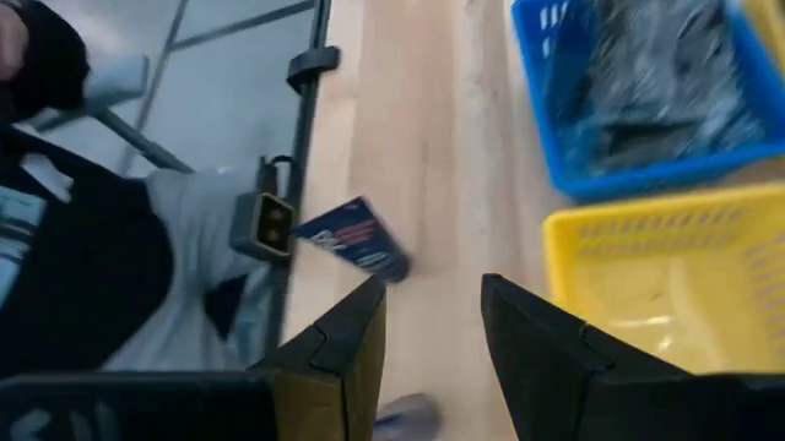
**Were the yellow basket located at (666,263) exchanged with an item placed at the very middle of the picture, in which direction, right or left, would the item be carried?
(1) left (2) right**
(2) right

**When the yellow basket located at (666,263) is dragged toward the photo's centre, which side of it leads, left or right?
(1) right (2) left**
(2) left

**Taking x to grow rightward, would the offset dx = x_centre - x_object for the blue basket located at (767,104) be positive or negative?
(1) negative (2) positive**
(1) negative

